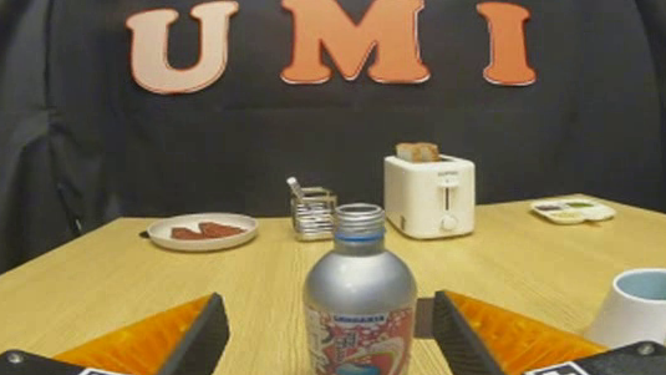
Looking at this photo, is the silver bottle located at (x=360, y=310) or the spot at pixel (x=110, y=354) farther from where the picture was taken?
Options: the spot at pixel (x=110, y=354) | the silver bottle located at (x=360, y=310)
the silver bottle located at (x=360, y=310)
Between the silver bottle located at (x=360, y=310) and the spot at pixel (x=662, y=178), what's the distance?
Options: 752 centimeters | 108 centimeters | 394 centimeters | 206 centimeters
108 centimeters
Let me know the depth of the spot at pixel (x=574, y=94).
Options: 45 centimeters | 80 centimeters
80 centimeters
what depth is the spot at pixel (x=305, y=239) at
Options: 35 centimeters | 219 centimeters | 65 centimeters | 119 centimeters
65 centimeters
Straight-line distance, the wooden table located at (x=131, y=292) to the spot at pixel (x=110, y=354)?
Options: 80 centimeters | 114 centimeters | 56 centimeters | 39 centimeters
39 centimeters
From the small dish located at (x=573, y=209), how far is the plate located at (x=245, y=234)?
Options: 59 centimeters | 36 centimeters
59 centimeters
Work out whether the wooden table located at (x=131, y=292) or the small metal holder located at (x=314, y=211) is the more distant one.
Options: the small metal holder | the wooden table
the small metal holder
